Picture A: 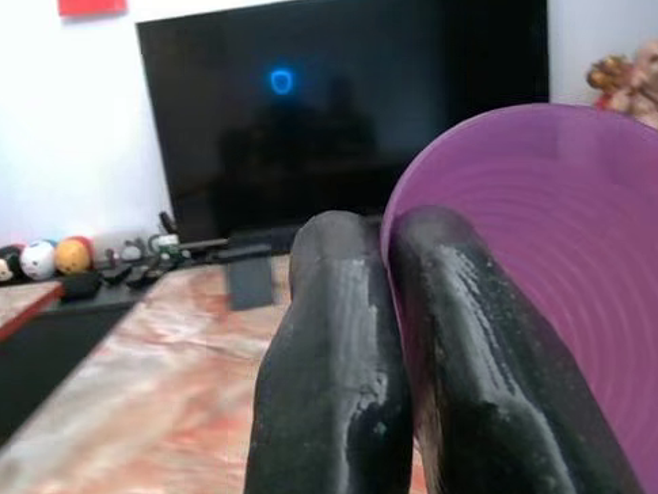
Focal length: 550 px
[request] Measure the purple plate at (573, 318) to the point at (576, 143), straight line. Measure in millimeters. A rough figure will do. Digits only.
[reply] 43
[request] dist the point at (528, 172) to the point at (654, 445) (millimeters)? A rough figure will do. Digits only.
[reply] 60
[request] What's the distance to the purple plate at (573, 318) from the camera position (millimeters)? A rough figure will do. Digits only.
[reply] 131
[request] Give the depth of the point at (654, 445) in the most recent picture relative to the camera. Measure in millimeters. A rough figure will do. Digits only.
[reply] 109
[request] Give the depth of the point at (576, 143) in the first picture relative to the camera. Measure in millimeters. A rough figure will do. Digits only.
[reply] 114
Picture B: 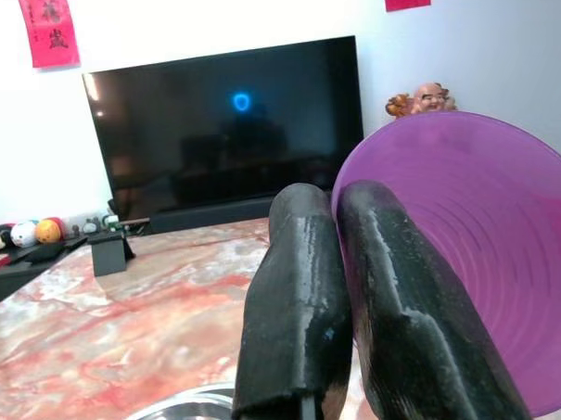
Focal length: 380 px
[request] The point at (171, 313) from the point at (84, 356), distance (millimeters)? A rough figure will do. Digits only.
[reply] 116
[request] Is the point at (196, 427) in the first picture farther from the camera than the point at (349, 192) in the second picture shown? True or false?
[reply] True.
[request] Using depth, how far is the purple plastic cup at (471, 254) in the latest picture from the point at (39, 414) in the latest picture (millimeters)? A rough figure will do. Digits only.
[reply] 435
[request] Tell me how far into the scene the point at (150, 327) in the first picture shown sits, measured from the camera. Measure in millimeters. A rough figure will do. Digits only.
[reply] 688
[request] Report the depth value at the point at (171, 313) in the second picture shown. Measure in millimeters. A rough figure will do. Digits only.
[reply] 532
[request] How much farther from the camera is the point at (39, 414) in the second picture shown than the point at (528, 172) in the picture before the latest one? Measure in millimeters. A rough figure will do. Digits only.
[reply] 253
